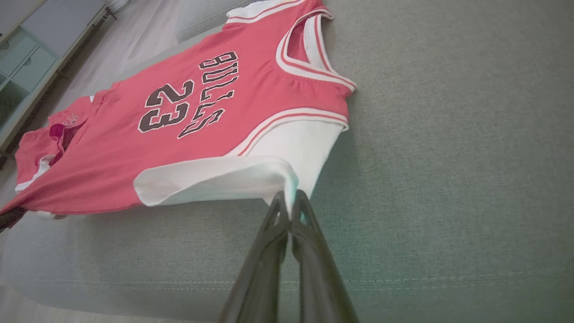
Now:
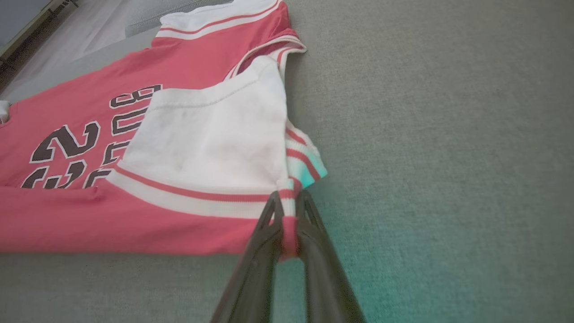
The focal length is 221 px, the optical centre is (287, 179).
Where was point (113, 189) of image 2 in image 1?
[212, 138]
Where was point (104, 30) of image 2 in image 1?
[144, 38]
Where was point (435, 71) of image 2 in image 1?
[435, 42]
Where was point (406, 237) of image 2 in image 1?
[411, 149]
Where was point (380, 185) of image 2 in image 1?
[394, 120]
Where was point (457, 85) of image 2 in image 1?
[451, 50]
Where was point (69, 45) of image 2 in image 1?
[114, 55]
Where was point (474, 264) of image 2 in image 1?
[457, 161]
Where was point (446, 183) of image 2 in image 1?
[440, 114]
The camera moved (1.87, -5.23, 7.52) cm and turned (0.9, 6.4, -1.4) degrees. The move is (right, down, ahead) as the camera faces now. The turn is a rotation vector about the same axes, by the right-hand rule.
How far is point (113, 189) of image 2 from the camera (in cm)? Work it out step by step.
In image 1: (212, 138)
Lens distortion: small
With the camera's turn undone = (212, 138) rotated by (-0.9, -6.4, 1.4) degrees = (185, 138)
Shift in x = 185 - 113 = 72 px
Pixels from centre = 185 - 287 = -102 px
Depth = (focal length · move right - pixels from centre · move ahead) / shift = (221 · 1.87 - (-102) · 7.52) / 72 = (413.27 - (-767.04)) / 72 = 1180.31 / 72 = 16.4 cm
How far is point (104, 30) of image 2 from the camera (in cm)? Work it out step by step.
In image 1: (144, 38)
Lens distortion: too large to triangulate
Depth by eye ≈ 152.7 cm
